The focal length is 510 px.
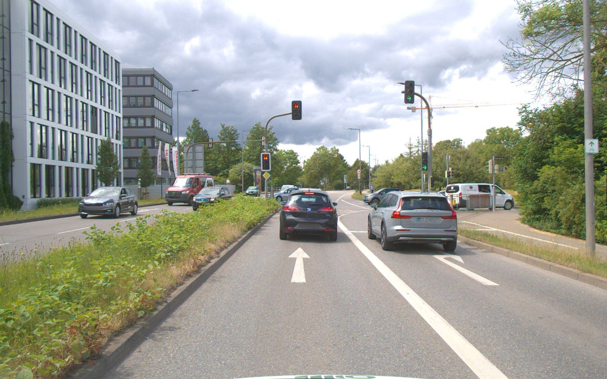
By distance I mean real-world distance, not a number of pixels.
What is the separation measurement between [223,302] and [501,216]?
24874mm

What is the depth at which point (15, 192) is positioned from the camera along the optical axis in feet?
146

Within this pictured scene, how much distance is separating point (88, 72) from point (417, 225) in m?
55.0

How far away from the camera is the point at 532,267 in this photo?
10261mm

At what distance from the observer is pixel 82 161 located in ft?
183

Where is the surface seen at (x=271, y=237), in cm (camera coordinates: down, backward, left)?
(156, -1632, 118)

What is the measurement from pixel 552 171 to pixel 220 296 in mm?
16309

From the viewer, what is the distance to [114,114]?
6606 cm

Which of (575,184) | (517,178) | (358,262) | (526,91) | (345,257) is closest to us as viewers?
(358,262)

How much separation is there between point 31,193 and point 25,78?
9.51 m

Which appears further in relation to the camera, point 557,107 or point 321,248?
point 557,107

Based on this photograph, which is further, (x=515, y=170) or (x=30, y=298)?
(x=515, y=170)

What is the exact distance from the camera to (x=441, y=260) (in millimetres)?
11282

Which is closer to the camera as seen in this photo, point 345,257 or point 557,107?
point 345,257

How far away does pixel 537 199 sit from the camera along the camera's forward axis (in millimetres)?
22253

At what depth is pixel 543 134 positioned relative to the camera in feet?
76.9

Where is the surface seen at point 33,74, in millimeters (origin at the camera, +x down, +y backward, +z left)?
(-9594, -45855, 24645)

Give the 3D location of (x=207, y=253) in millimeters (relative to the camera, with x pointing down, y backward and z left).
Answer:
(1079, -8636, 1704)

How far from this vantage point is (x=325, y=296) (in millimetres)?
7484

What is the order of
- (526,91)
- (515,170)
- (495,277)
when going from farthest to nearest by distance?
1. (515,170)
2. (526,91)
3. (495,277)

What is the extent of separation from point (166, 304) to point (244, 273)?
3.54 m

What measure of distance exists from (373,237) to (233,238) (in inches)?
183

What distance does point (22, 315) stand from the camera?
4089mm
